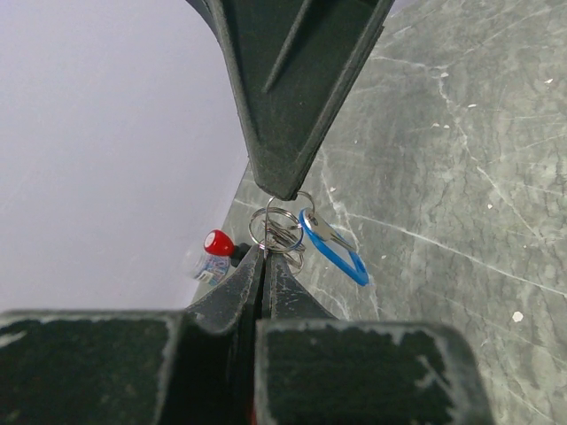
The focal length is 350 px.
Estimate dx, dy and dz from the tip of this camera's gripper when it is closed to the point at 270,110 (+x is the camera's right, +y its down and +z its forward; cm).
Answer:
(-0.5, -5.3, -3.5)

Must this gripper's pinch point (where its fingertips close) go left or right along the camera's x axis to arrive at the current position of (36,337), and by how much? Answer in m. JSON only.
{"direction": "left", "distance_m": 0.025}

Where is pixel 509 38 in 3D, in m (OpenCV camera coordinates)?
(0.248, -0.193, 0.374)

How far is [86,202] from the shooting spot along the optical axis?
52.3 centimetres

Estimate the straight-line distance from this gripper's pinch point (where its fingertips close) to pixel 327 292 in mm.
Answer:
254

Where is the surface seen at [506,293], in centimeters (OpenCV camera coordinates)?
(17.0, 6.0, 26.1)

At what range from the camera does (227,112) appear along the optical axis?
70.1 cm

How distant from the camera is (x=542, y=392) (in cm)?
22.0

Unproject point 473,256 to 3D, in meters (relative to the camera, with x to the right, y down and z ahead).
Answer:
(0.161, 0.035, 0.291)

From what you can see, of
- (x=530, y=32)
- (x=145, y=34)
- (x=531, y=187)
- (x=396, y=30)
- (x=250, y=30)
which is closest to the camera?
(x=250, y=30)

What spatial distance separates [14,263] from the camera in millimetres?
462

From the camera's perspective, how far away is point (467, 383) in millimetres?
32

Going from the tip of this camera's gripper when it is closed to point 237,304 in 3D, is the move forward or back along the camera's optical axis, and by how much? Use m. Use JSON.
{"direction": "back", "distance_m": 0.063}

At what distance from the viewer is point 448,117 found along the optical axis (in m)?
0.384

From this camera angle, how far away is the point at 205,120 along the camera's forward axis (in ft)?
2.190

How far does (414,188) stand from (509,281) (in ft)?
0.454

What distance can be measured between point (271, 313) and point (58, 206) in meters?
0.530

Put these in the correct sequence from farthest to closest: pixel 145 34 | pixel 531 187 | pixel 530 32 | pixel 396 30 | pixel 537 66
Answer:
pixel 145 34, pixel 396 30, pixel 530 32, pixel 537 66, pixel 531 187

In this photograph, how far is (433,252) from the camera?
1.048ft

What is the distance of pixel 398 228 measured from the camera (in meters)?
0.361

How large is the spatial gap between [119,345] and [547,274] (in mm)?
299

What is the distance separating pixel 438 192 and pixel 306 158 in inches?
10.83

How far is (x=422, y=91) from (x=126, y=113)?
453 mm

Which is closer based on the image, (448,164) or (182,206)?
(448,164)

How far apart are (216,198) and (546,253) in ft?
1.758

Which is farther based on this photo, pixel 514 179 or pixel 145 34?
pixel 145 34

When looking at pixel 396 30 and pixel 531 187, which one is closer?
pixel 531 187
